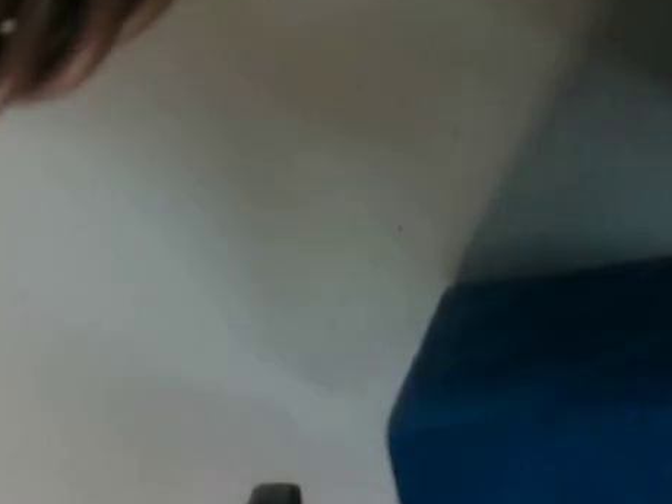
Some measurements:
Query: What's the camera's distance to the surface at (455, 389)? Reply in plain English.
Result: It's about 97 mm away.
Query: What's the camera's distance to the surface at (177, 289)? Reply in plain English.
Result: It's about 150 mm away.
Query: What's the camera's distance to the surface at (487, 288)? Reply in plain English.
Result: It's about 134 mm away.
